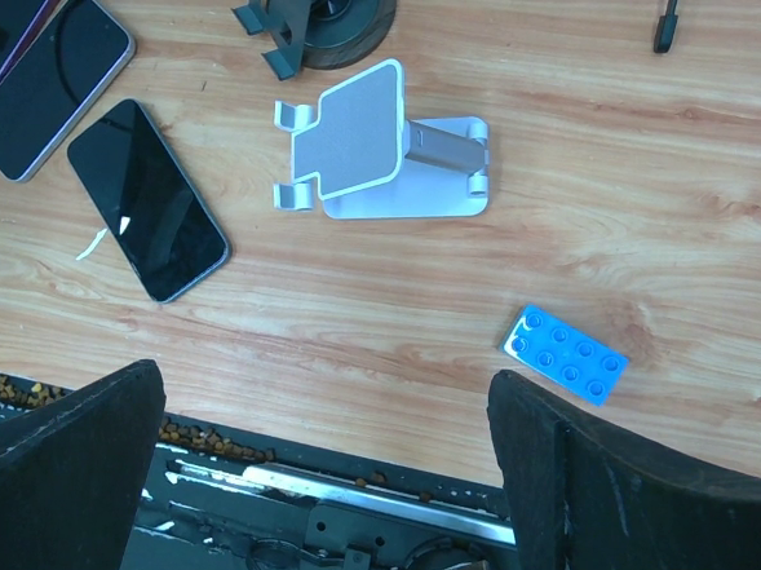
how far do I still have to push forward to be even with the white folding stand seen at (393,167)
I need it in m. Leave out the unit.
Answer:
0.153
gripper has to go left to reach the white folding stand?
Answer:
nope
